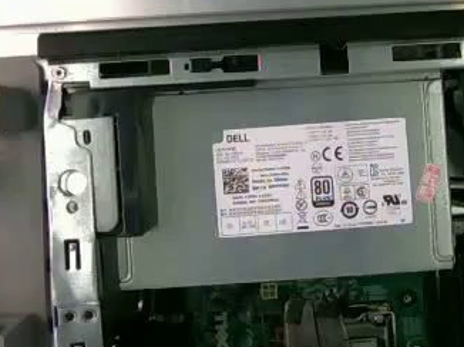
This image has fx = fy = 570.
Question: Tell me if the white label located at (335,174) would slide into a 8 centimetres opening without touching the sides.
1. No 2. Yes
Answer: 2

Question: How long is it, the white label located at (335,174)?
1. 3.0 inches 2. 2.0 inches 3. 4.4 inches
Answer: 1

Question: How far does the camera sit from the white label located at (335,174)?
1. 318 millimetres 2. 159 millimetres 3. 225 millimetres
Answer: 3

